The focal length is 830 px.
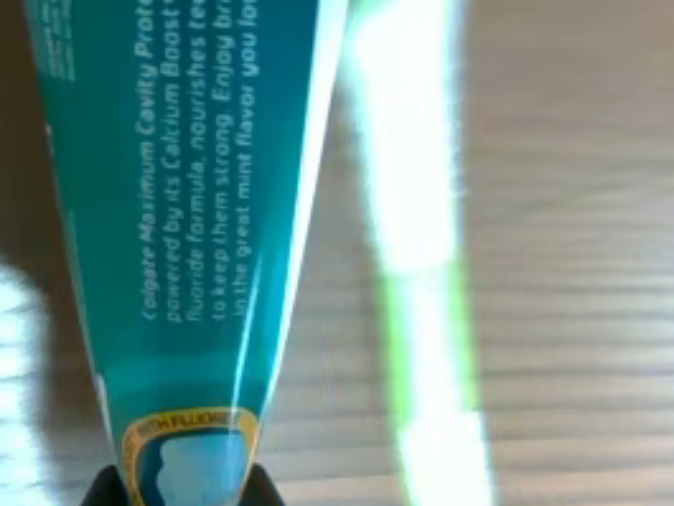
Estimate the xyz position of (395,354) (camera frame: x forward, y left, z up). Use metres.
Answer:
(0.145, -0.009, -0.017)

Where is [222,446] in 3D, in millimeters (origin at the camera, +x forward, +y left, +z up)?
(65, 9, -15)

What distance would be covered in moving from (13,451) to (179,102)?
84 mm

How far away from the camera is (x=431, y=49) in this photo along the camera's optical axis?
0.12 metres

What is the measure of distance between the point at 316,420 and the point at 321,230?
38 mm

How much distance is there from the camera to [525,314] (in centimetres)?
15.5

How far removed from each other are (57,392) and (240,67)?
0.08 metres

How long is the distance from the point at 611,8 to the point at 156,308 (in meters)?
0.09

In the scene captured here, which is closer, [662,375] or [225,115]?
[225,115]

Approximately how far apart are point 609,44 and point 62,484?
0.11 meters

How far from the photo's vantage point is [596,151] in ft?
0.46

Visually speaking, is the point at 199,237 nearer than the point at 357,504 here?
Yes

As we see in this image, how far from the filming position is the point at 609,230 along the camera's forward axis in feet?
0.50

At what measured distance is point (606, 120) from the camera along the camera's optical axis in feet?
0.45

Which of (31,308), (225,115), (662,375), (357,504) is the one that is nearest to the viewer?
(225,115)

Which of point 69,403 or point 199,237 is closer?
point 199,237

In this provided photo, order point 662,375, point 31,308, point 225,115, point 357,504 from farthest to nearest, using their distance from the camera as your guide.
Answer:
point 662,375 → point 357,504 → point 31,308 → point 225,115

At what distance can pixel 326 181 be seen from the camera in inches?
4.68

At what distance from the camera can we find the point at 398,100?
0.385ft

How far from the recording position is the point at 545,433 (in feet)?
0.58

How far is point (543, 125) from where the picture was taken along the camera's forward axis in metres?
0.13

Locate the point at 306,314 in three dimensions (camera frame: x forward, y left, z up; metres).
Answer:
(0.131, 0.005, -0.009)
